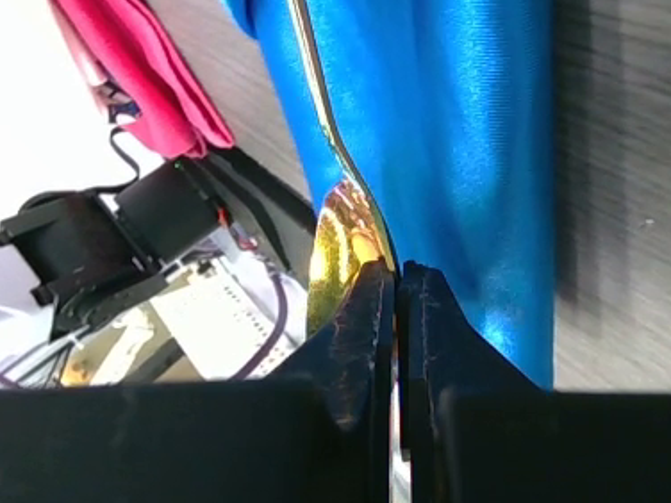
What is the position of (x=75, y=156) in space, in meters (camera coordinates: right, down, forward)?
(-0.284, -0.107, 0.800)

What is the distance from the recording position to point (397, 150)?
14.6 centimetres

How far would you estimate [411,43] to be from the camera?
0.406 ft

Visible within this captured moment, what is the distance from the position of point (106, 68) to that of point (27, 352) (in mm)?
193

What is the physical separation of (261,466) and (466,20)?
0.081 m

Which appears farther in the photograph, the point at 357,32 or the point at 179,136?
the point at 179,136

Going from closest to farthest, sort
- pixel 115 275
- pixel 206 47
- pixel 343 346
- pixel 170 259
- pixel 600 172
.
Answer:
pixel 343 346, pixel 600 172, pixel 206 47, pixel 115 275, pixel 170 259

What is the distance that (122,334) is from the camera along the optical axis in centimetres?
144.1

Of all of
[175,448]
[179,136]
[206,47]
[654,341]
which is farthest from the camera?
[179,136]

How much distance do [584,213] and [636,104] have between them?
38 millimetres

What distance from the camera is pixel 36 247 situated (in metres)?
0.461

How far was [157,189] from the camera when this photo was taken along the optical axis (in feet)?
1.662

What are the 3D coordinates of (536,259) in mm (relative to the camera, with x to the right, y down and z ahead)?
(39, 2, 134)

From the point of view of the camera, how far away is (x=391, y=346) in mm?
101

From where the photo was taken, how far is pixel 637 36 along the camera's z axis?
0.094m

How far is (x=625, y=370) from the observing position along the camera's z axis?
0.171 metres

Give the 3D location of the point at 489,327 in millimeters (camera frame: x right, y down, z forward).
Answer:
(33, 16, 148)

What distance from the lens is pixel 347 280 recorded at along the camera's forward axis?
0.155 metres

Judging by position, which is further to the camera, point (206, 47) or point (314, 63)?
point (206, 47)

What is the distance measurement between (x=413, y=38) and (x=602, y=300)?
0.077 metres

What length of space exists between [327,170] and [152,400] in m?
0.147

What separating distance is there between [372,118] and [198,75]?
23.4 centimetres

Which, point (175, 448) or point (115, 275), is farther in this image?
point (115, 275)
